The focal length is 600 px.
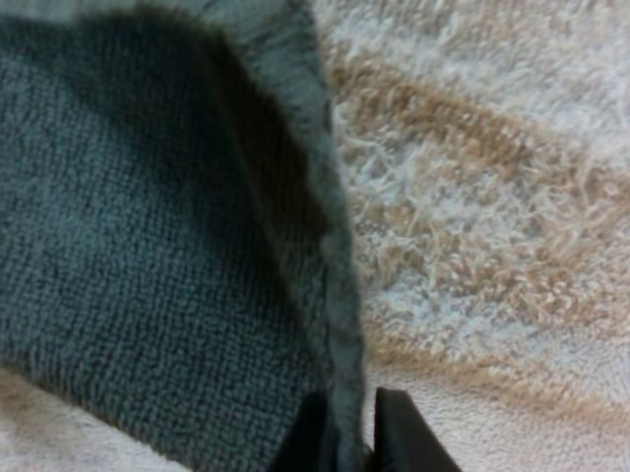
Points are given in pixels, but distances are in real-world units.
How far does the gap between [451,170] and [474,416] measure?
0.248 feet

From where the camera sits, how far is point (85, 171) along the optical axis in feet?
0.464

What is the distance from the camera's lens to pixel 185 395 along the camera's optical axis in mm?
146

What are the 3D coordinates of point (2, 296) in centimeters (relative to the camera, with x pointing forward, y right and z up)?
(14.4, -7.6, -1.2)

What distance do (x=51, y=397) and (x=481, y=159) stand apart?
0.413ft

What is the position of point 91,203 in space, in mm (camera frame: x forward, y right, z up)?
(142, -54, 10)

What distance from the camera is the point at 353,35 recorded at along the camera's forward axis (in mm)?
144

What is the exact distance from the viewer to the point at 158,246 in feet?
0.467

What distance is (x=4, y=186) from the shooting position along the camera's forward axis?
0.144 meters

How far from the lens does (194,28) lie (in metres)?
0.130

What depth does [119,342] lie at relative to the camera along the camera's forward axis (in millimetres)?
144

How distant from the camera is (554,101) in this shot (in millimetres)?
154

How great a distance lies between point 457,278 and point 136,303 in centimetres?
8.6

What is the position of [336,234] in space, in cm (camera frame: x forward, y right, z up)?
(14.0, 0.3, 0.3)

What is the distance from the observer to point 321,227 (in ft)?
0.456

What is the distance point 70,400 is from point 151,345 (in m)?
0.026

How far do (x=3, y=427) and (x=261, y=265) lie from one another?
8.2cm
